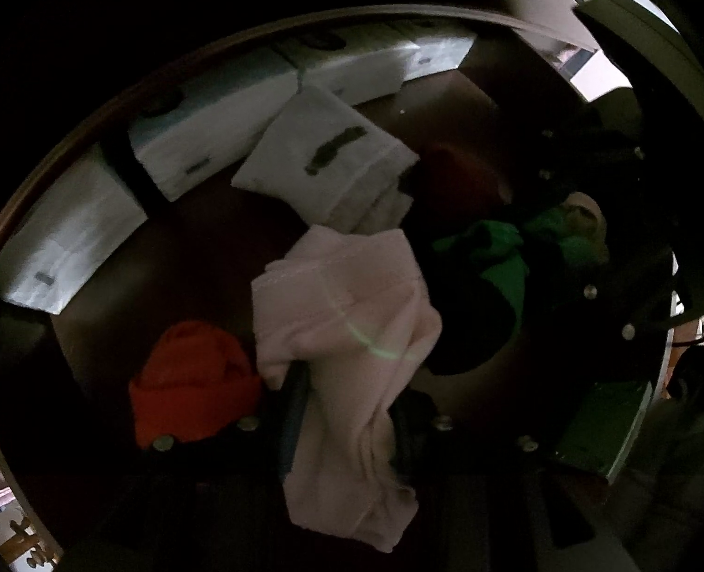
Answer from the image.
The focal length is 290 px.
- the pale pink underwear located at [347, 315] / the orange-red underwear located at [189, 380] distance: 6.8 cm
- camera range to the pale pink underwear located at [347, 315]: 10.0 cm
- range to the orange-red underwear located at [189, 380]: 9.4 cm
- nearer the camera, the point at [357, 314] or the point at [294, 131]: the point at [357, 314]
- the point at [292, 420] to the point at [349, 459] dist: 2.5 cm
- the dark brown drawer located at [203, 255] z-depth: 13.5 cm
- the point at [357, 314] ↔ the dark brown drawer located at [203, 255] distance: 9.1 cm
